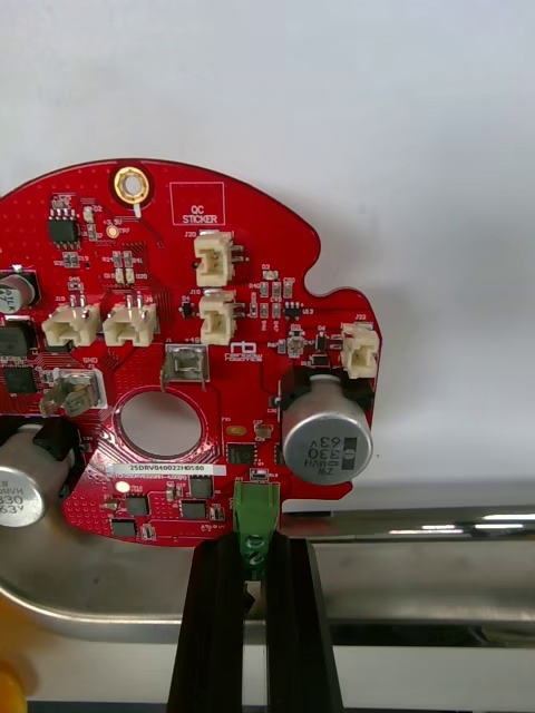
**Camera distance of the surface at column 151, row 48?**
approximately 3.5 inches

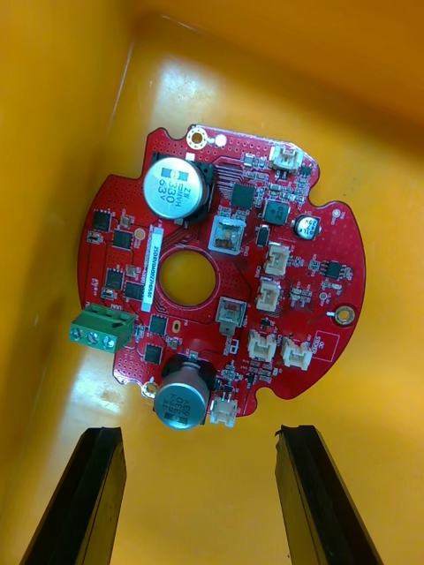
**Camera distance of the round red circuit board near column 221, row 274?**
approximately 4.3 inches

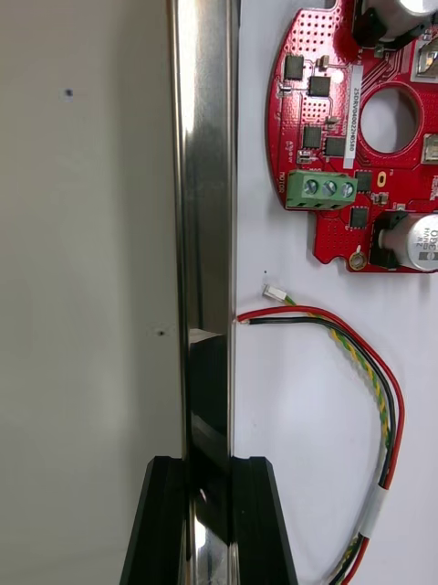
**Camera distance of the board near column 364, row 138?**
approximately 5.1 inches

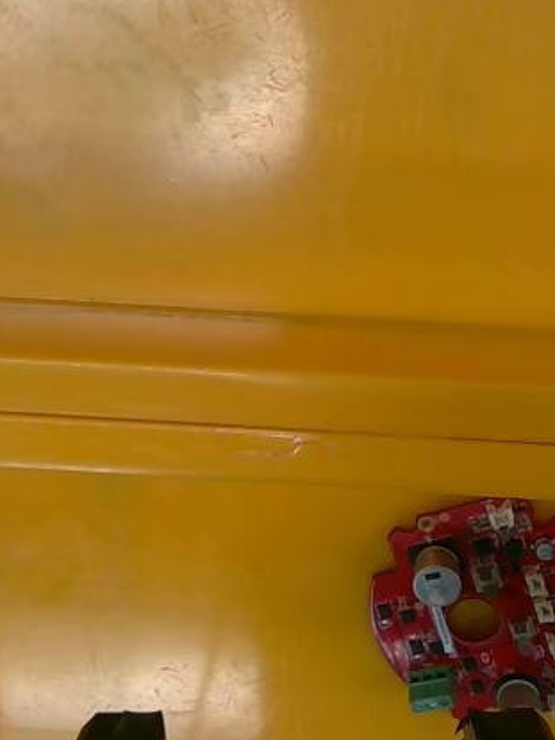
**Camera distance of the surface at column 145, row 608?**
approximately 10.5 inches

